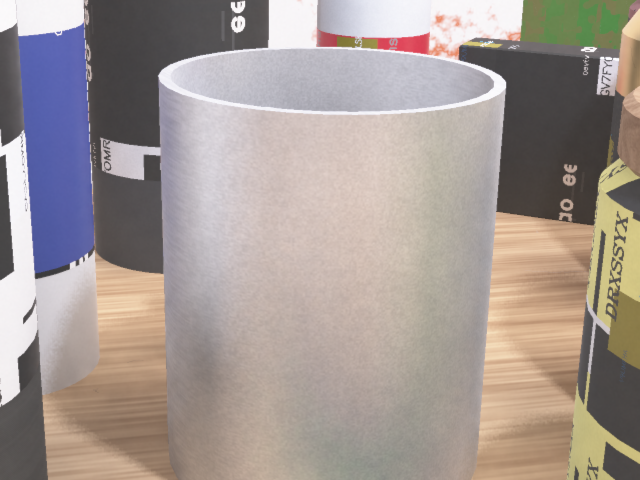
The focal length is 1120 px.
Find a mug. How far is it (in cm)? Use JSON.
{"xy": [327, 262], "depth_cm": 26.5}
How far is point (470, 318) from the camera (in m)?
0.29
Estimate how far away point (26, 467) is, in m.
0.28
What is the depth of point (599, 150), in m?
0.52
